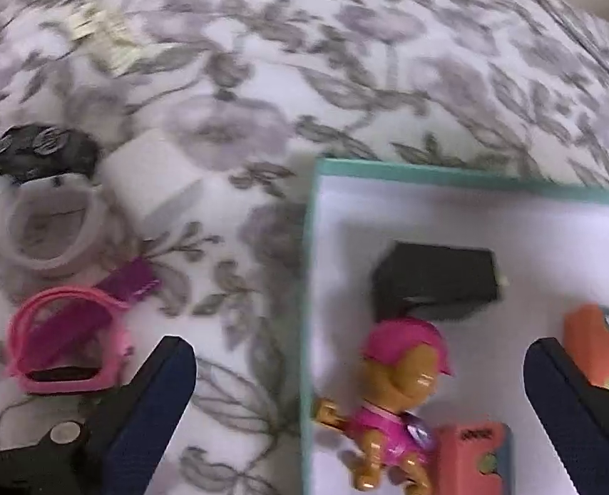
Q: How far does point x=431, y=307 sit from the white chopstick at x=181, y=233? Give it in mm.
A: I don't see a white chopstick.
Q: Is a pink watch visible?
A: Yes.
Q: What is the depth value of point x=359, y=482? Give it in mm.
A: 162 millimetres.
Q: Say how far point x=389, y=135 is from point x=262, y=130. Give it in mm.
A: 78 millimetres.
